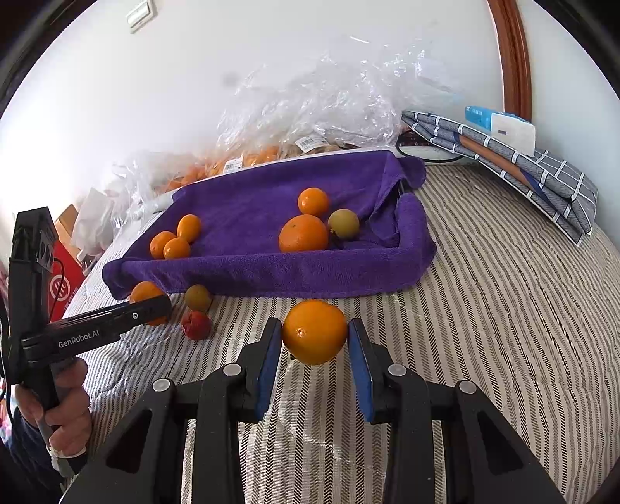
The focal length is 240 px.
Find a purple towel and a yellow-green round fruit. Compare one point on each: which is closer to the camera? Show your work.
Purple towel: at (244, 209), depth ≈ 30.7 cm
Yellow-green round fruit: at (343, 223), depth ≈ 19.3 cm
Comparison: 19.3 < 30.7
Answer: yellow-green round fruit
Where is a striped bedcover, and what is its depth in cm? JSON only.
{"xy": [515, 310], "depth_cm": 12.3}
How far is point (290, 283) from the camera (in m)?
0.172
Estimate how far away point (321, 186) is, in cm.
29.7
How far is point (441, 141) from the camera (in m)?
0.277
